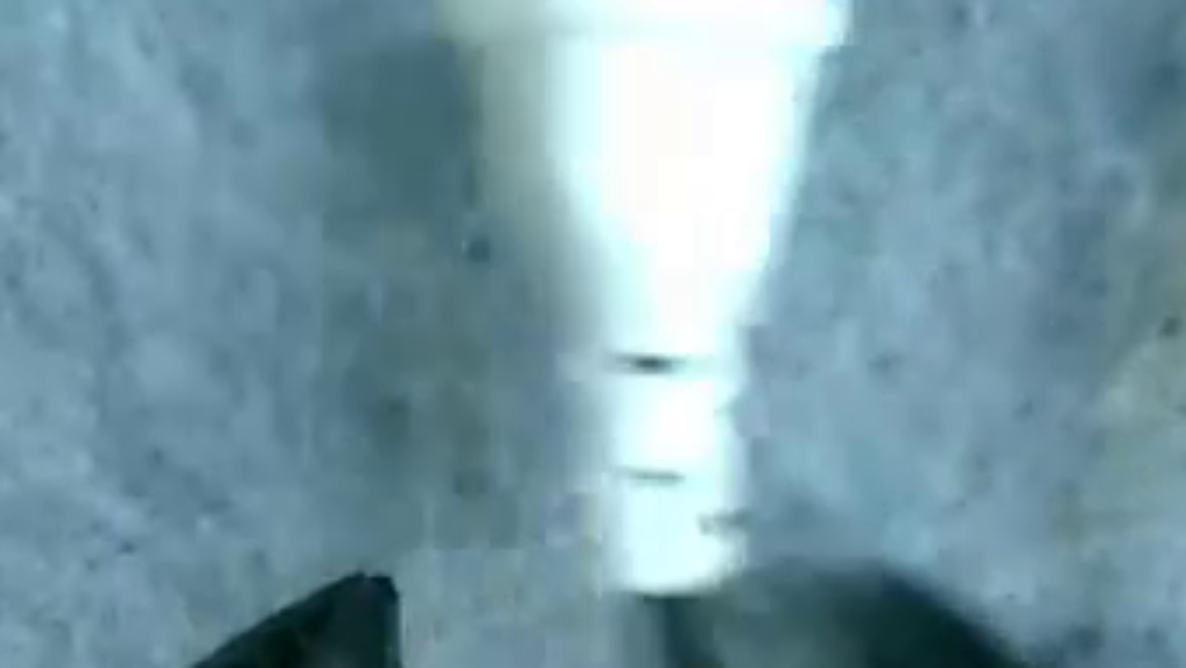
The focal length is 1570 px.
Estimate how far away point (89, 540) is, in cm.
12.5
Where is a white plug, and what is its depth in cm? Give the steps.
Position in the image: (641, 82)
Edge pixels: (502, 201), (807, 111)
Apparent span = sqrt((807 - 502)**2 + (201 - 111)**2) = 318 px
Actual span ~ 2.3 cm
Depth = focal length * actual span / apparent span = 1570 * 2.3 / 318 = 11.4 cm
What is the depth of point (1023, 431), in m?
0.122
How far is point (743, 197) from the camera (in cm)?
11.2
